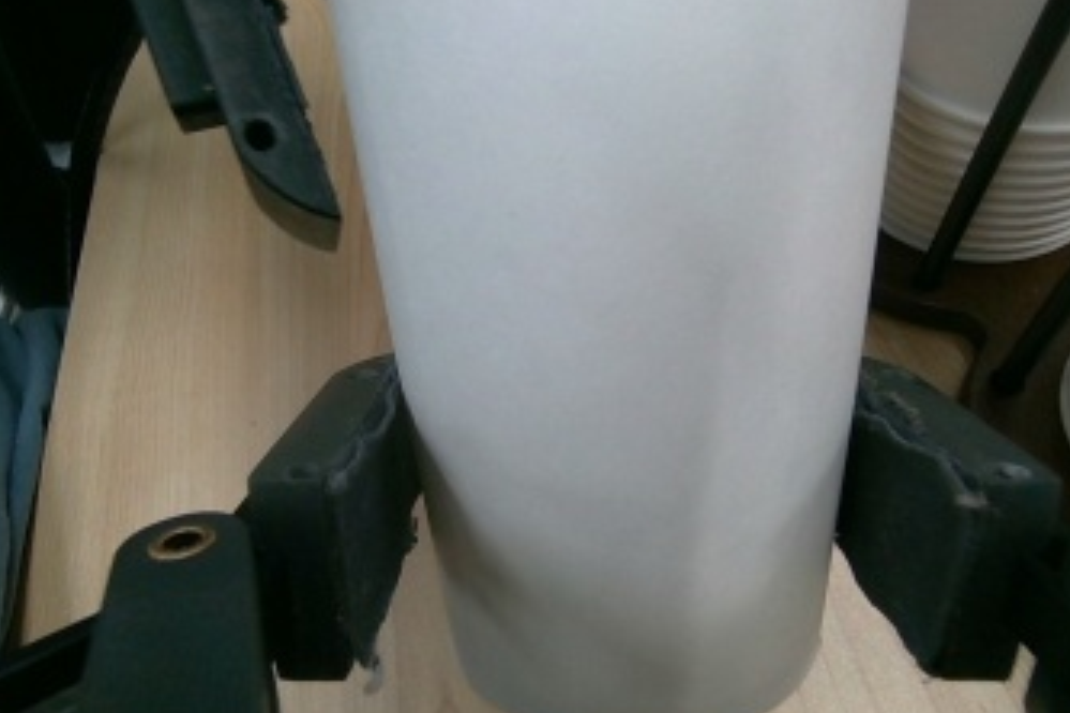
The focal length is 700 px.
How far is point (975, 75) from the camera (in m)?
0.167
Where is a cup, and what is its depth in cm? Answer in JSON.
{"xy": [621, 303], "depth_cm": 6.4}
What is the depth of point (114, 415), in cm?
24.3
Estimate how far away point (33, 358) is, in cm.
26.6
